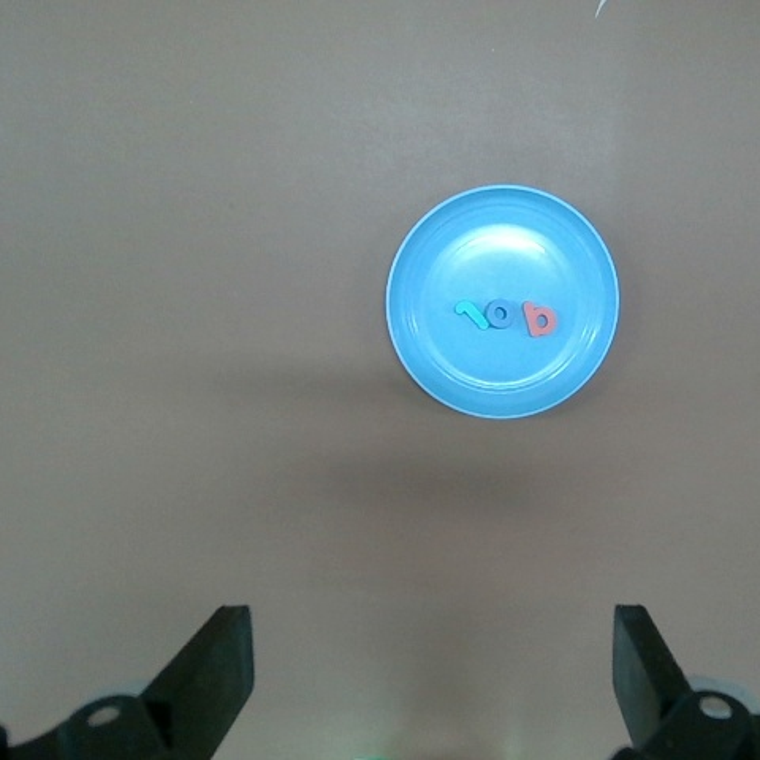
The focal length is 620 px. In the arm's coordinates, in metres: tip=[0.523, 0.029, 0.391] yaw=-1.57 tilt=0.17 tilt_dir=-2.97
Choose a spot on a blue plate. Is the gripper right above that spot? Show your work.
Blue plate: at (439, 357)
Going straight down, the gripper lands at: (448, 345)
Gap right in the image ≈ -0.008 m
Gap up in the image ≈ -0.010 m
Image right, in the arm's axes = (cos(yaw), sin(yaw)) = (cos(-1.57), sin(-1.57)) = (0.001, -1.000)
Image up, in the arm's axes = (-sin(yaw), cos(yaw)) = (1.000, 0.001)
Move = gap right * image right + gap up * image up = -0.008 * (0.001, -1.000) + (-0.010) * (1.000, 0.001) = (-0.010, 0.008) m
Target = tip + move = (0.523, 0.029) + (-0.010, 0.008) = (0.513, 0.037) m
Length of the move = sqrt((-0.010)^2 + 0.008^2) = 0.013 m
Lined up (within 0.02 m)? 0.013 < 0.02, so yes
